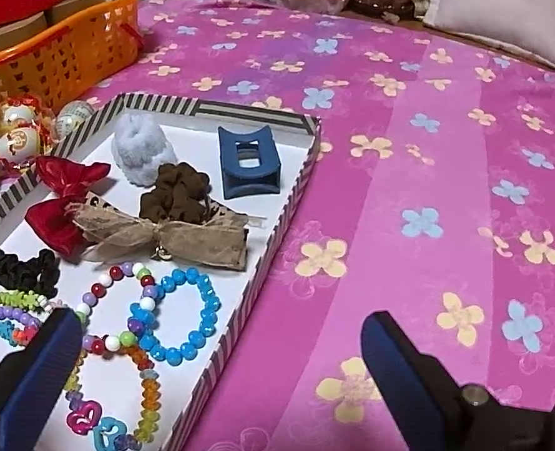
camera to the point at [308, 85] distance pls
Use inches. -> 18.1 inches
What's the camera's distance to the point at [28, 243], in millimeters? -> 269 millimeters
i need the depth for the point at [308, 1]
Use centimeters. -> 79.2 centimeters
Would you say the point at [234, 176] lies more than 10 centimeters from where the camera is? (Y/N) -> Y
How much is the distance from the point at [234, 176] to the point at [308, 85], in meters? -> 0.215 meters
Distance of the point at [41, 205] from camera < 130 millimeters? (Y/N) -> N
